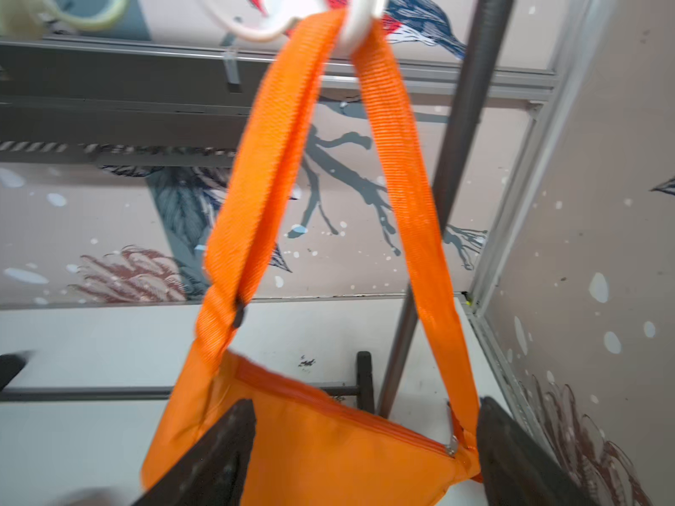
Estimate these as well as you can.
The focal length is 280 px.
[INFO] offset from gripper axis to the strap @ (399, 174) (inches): 0.6 right and 2.2 up
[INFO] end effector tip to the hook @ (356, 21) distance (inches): 5.2
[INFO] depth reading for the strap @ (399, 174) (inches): 5.6
